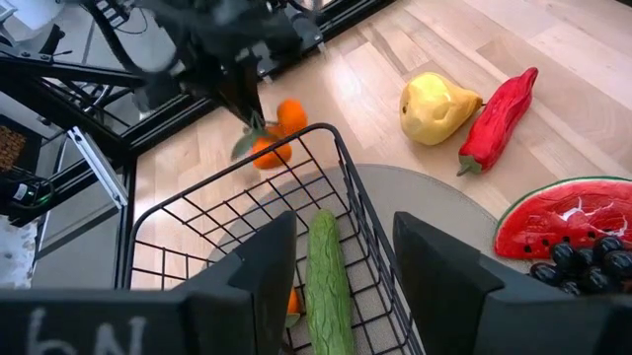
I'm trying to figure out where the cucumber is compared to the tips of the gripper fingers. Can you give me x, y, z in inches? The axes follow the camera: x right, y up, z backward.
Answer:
(0.2, -3.7, -7.3)
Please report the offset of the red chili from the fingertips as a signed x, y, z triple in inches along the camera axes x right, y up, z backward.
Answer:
(6.4, 1.8, -8.2)
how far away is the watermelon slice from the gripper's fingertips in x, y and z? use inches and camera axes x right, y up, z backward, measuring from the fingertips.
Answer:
(8.2, -0.4, -5.8)
